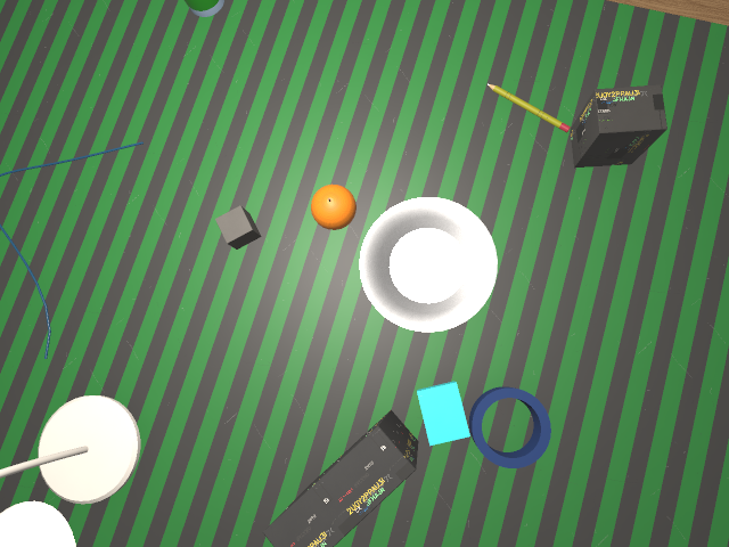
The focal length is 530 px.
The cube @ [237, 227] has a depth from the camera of 78.6 cm.
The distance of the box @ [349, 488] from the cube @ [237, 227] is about 41.2 cm.
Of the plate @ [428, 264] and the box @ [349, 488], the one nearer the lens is the box.
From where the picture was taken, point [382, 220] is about 78.8 cm away.
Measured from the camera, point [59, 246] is 85.9 cm away.
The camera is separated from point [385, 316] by 76.1 cm.
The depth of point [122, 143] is 87.8 cm.
